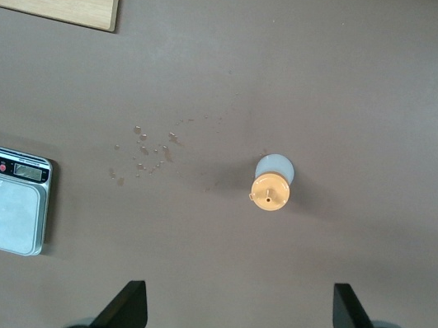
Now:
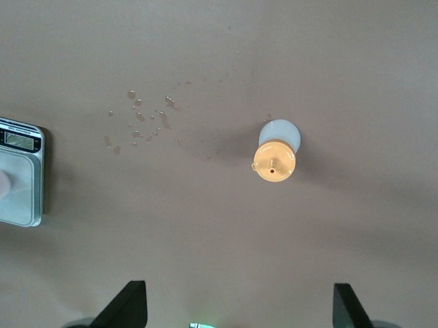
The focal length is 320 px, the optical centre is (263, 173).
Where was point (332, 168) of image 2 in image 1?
[323, 199]
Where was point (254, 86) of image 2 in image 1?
[251, 124]
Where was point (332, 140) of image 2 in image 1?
[324, 173]
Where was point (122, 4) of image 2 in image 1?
[133, 50]
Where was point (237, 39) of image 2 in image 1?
[237, 81]
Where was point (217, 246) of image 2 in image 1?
[213, 276]
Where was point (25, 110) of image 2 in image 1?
[35, 143]
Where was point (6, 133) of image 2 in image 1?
[16, 164]
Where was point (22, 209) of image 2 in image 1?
[24, 238]
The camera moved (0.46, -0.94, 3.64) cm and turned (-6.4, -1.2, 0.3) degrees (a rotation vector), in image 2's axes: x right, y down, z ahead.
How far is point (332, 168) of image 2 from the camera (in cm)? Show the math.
Match in image 1: (323, 199)
Lens distortion: small
Corrected for the turn = (323, 199) rotated by (6.4, 1.2, -0.3) degrees = (330, 163)
Disparity in y = 163 - 168 = -5 px, too small to triangulate
Depth by eye ≈ 56.1 cm
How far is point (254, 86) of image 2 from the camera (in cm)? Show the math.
Match in image 1: (251, 124)
Lens distortion: small
Corrected for the turn = (251, 124) rotated by (6.4, 1.2, -0.3) degrees = (257, 87)
Disparity in x = 257 - 254 = 3 px, too small to triangulate
Depth by eye ≈ 53.4 cm
